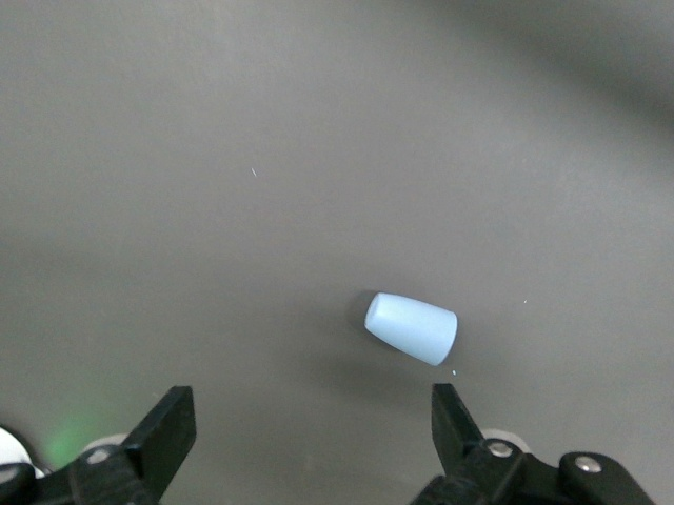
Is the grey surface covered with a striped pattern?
No, the grey surface is plain.

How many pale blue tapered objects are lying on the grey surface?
Just one

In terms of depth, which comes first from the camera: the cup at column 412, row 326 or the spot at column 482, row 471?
the spot at column 482, row 471

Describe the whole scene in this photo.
A pale blue, tapered object resembling a cup lies on its side on a plain grey surface. Black gripper parts with silver screws reach in from the bottom corners, and there is a faint green glow at the lower left.

